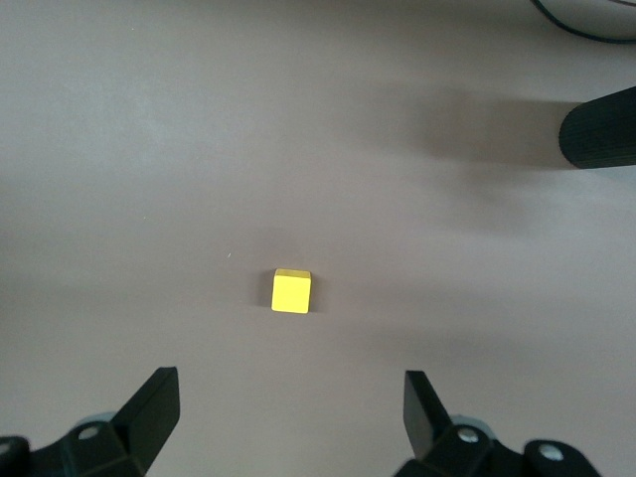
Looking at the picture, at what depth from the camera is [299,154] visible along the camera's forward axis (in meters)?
0.544

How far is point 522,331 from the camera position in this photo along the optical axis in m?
0.592

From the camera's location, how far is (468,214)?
22.21 inches

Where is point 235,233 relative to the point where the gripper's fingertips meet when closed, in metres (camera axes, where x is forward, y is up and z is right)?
(0.392, 0.070, -0.113)

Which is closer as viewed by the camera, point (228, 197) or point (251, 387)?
point (228, 197)

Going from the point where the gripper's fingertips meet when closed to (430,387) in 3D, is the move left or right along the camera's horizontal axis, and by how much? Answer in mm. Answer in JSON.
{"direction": "right", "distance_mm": 48}

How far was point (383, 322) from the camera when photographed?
58.2cm

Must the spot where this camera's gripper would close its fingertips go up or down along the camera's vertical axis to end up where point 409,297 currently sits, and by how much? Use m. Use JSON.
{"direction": "down", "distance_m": 0.027}

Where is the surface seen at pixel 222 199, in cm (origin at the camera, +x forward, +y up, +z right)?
(54.8, 5.8, -14.0)

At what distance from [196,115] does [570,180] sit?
0.550 metres

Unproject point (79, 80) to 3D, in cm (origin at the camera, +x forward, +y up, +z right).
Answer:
(51.9, 21.7, -32.8)

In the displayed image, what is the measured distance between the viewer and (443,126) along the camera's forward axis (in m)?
0.546

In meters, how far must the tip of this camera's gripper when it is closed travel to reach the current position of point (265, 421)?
0.492

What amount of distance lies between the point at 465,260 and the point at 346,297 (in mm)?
186

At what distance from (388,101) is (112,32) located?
38.5cm

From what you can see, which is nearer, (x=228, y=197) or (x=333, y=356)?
(x=228, y=197)

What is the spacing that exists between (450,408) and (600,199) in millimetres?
393

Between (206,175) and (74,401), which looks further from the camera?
(74,401)

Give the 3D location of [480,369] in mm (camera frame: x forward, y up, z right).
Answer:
(597, -202, 250)

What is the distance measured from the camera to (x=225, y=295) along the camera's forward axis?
56.7cm

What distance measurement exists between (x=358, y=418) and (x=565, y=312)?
36.3cm

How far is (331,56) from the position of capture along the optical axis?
52.7cm

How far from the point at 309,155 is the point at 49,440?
0.589 meters

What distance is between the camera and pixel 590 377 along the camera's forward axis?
1.990 feet

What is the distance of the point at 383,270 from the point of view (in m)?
0.571
